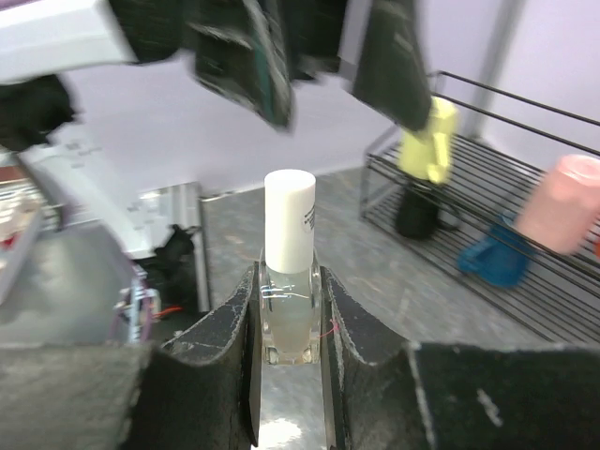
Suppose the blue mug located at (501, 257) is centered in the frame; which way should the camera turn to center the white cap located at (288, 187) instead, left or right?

left

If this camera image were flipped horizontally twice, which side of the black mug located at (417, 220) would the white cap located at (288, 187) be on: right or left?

left

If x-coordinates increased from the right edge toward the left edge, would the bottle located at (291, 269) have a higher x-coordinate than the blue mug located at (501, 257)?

yes

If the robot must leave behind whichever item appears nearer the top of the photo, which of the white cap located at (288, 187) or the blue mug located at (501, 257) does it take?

the blue mug

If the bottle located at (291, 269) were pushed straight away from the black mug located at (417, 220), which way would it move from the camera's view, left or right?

left

